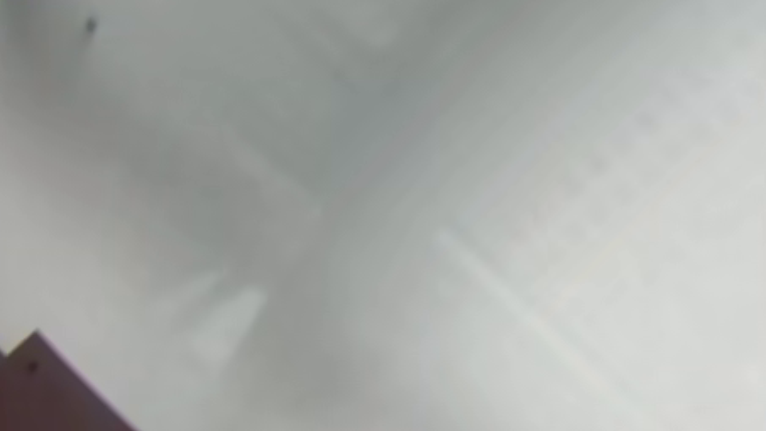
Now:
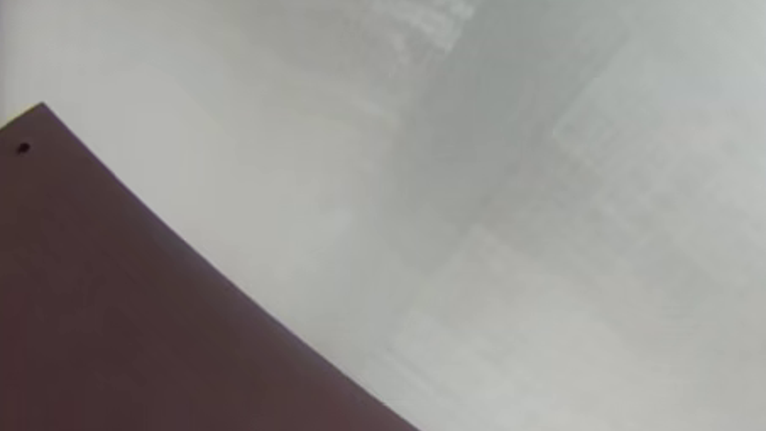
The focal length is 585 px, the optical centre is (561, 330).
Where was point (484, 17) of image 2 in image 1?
[324, 313]
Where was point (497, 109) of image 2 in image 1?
[333, 362]
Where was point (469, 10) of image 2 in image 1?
[316, 308]
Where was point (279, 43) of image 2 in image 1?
[205, 298]
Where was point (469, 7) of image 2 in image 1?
[316, 306]
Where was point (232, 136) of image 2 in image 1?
[174, 343]
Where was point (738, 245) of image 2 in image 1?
out of view
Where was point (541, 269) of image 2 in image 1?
out of view
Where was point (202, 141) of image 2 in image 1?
[152, 340]
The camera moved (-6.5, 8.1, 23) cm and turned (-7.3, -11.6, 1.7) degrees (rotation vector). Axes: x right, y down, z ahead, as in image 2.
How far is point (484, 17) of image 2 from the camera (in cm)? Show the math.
In image 1: (324, 313)
Lens distortion: too large to triangulate
Depth by eye ≈ 25.0 cm
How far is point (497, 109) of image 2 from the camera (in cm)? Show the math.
In image 1: (333, 362)
Lens distortion: too large to triangulate
Depth by eye ≈ 27.7 cm
